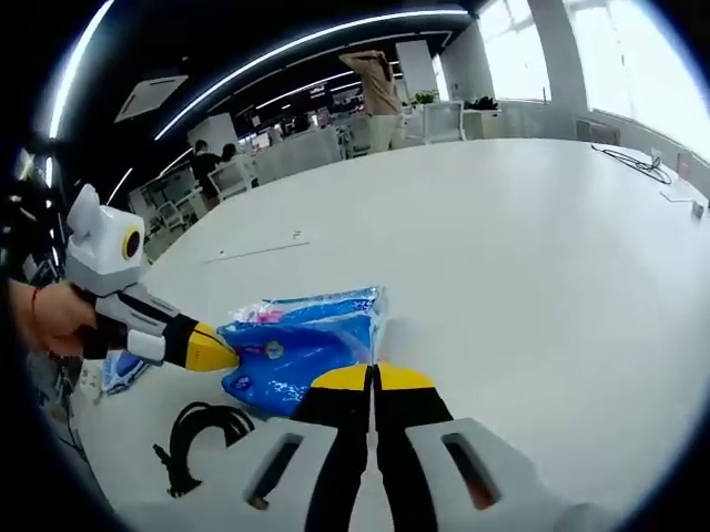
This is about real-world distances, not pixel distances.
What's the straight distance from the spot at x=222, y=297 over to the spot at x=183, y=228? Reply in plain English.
It's about 4668mm.

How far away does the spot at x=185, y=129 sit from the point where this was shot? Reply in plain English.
Its depth is about 3432mm.

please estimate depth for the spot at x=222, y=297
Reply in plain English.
Roughly 301mm.

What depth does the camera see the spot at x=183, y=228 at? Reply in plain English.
It's 3490mm away.

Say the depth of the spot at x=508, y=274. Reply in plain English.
206mm from the camera.

